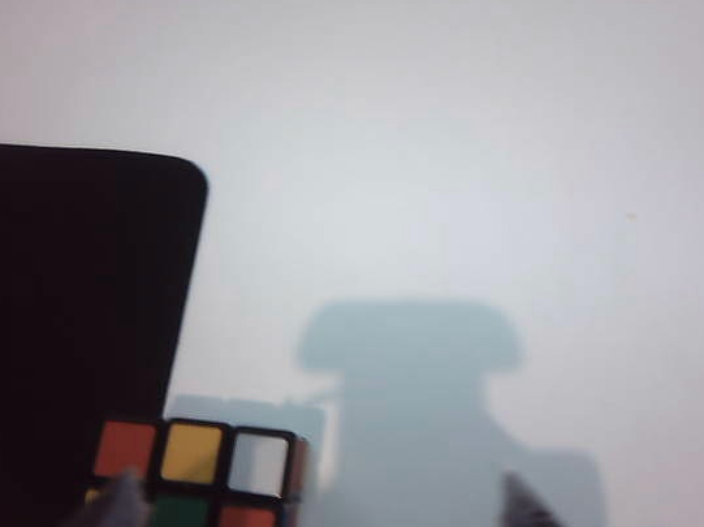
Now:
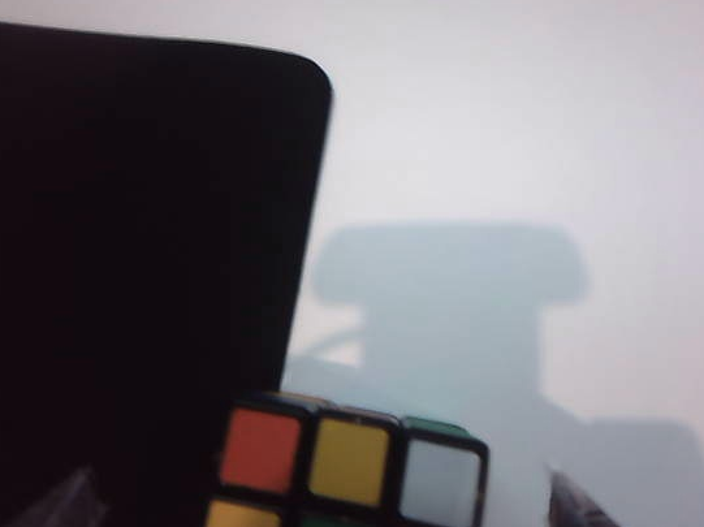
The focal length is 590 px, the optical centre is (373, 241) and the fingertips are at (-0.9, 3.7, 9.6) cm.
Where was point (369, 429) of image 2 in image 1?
[207, 428]
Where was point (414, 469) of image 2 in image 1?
[239, 454]
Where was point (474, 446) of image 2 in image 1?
[283, 434]
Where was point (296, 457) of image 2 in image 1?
[151, 453]
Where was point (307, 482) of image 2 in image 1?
[160, 470]
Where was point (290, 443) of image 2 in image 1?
[148, 443]
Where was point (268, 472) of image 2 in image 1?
[130, 465]
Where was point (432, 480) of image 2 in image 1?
[253, 461]
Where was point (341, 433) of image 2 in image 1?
[185, 433]
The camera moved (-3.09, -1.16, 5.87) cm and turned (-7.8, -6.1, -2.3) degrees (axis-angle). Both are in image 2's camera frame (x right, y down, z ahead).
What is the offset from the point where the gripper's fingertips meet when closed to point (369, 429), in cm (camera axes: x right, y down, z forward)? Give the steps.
Same point in image 1: (207, 428)
Lens distortion: small
With the camera's turn undone = (207, 428) rotated by (7.8, 6.1, 2.3) degrees = (272, 334)
Shift in x = 272 − 369 = -97 px
Pixels from centre = 272 − 373 = -101 px
Depth = (focal length × move right − pixels from centre × move ahead) ÷ shift = (590 × (-3.09) − (-101) × 5.87) ÷ (-97) = (-1823.1 − (-592.87)) ÷ (-97) = -1230.23 ÷ (-97) = 12.7 cm
Right of the camera = (x − centre x) × depth ÷ focal length = (369 − 373) × 12.7 ÷ 590 = -0.1 cm
Down from the camera = (y − centre y) × depth ÷ focal length = (429 − 241) × 12.7 ÷ 590 = 4.0 cm
From the fingertips = (right, down, depth) − fingertips = (-0.1, 4.0, 12.7) − (-0.9, 3.7, 9.6) = (0.8, 0.3, 3.1) cm
If I closed now, would that point be between the fingertips? no
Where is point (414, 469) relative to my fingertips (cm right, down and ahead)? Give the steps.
Same point in image 1: (239, 454)
Lens distortion: small
With the camera's turn undone = (239, 454) rotated by (7.8, 6.1, 2.3) degrees = (301, 360)
Shift in x = 301 − 414 = -113 px
Pixels from centre = 301 − 373 = -72 px
Depth = (focal length × move right − pixels from centre × move ahead) ÷ shift = (590 × (-3.09) − (-72) × 5.87) ÷ (-113) = (-1823.1 − (-422.64)) ÷ (-113) = -1400.46 ÷ (-113) = 12.4 cm
Right of the camera = (x − centre x) × depth ÷ focal length = (414 − 373) × 12.4 ÷ 590 = 0.9 cm
Down from the camera = (y − centre y) × depth ÷ focal length = (469 − 241) × 12.4 ÷ 590 = 4.8 cm
From the fingertips = (right, down, depth) − fingertips = (0.9, 4.8, 12.4) − (-0.9, 3.7, 9.6) = (1.8, 1.1, 2.8) cm
If I closed now, would that point be between the fingertips? no
